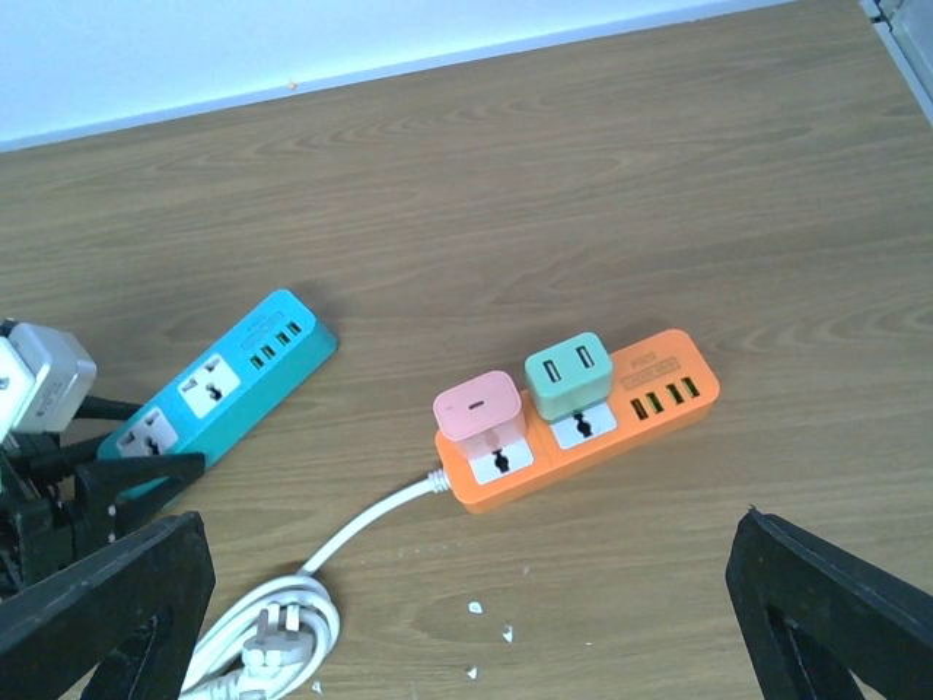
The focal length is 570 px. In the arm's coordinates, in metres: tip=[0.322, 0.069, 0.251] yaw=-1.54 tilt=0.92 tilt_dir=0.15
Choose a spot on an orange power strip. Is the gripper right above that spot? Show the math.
Orange power strip: at (665, 395)
Going straight down, the gripper lands at: (542, 602)
Offset right in the picture ~ 0.075 m
Offset up in the picture ~ 0.103 m
Picture right, in the arm's axes = (cos(yaw), sin(yaw)) = (cos(-1.54), sin(-1.54)) = (0.031, -1.000)
Picture up, in the arm's axes = (-sin(yaw), cos(yaw)) = (1.000, 0.031)
Move = offset right * picture right + offset up * picture up = 0.075 * (0.031, -1.000) + 0.103 * (1.000, 0.031) = (0.105, -0.072) m
New position = tip + move = (0.322, 0.069) + (0.105, -0.072) = (0.427, -0.003) m
Distance to move = sqrt(0.105**2 + (-0.072)**2) = 0.127 m
Lined up (within 0.02 m)? 0.127 >= 0.02, so no
